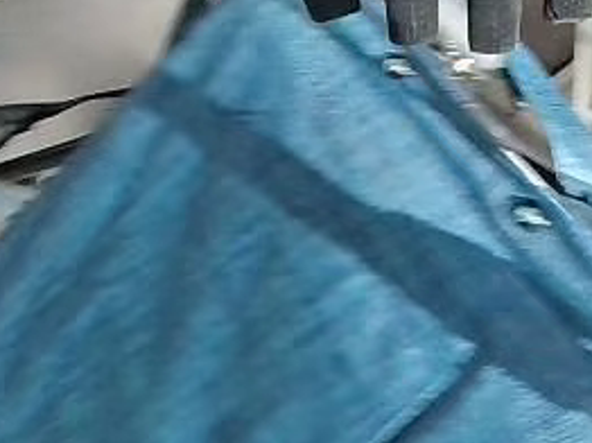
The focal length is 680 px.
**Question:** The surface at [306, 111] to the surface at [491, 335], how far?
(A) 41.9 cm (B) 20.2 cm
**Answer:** B

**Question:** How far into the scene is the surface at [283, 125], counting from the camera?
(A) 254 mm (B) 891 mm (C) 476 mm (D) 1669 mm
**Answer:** C

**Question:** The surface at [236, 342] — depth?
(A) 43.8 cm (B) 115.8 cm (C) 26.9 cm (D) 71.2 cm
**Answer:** A

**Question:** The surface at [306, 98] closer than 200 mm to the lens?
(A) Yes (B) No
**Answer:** B

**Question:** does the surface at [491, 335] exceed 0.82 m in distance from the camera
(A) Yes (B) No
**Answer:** B

